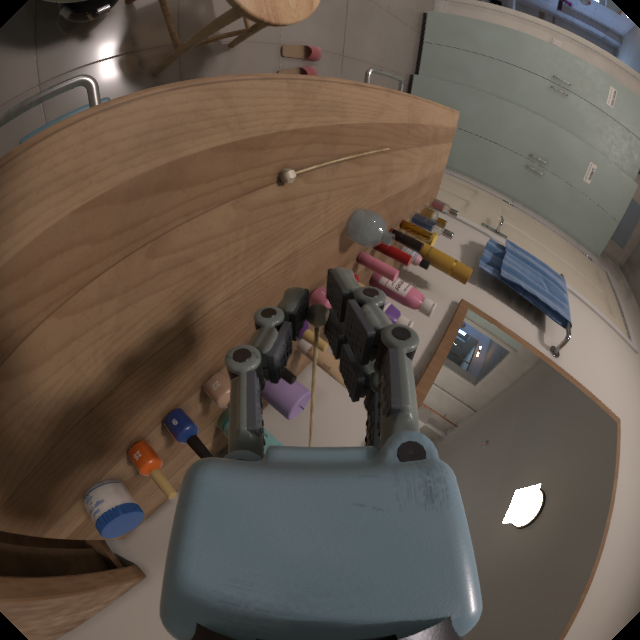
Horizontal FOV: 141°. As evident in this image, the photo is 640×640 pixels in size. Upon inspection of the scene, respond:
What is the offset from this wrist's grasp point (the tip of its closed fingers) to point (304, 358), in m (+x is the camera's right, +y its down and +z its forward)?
(-0.027, 0.078, 0.339)

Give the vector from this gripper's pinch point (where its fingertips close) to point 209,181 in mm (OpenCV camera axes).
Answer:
(-74, -88, 4)

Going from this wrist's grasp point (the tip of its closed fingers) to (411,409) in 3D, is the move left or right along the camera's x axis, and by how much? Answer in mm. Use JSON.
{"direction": "right", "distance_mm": 28}

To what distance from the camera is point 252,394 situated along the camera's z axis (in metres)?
0.086

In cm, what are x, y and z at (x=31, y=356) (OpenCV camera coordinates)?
(-18.2, 2.3, 9.0)

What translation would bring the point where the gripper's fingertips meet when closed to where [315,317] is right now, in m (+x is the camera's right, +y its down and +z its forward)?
(-0.001, 0.005, -0.003)

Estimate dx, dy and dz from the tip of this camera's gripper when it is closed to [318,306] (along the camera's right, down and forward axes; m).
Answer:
(0.001, -0.001, -0.002)

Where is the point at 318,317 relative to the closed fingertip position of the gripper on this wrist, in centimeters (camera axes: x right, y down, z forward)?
(0.1, 0.5, -0.3)

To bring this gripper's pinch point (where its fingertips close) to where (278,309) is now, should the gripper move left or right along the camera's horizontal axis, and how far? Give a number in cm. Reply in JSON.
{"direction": "left", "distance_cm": 1.9}

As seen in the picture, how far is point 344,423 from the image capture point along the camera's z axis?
0.452 metres

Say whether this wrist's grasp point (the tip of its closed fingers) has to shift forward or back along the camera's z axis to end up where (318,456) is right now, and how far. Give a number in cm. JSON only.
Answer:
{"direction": "back", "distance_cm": 8.8}

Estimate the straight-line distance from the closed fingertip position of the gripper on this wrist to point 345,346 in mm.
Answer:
30

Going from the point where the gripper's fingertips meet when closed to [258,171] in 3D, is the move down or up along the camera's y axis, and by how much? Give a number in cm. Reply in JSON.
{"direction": "up", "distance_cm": 11.0}

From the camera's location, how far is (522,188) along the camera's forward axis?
1354mm

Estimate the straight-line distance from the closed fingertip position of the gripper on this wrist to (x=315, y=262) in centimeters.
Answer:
19.5

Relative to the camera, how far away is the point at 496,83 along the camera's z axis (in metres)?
1.007

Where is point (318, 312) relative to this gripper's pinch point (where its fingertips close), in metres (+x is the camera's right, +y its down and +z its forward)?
(0.001, 0.002, -0.003)
